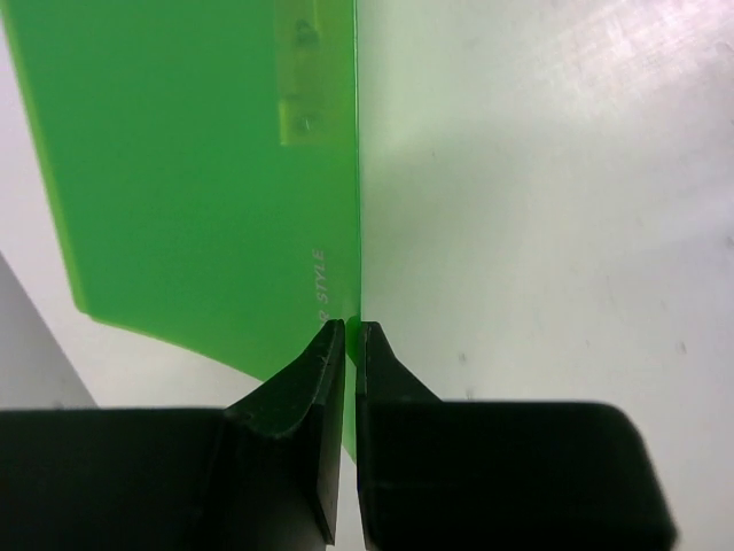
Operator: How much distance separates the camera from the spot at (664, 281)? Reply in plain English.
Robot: About 0.181m.
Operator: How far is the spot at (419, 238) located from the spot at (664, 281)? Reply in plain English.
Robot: Roughly 0.103m.
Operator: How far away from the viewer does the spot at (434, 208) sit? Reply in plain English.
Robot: Maybe 0.201m.
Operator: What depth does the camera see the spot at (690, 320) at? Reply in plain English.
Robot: The camera is 0.183m from the spot at (690, 320).
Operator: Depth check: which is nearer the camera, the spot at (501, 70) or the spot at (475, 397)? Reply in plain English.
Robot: The spot at (501, 70).
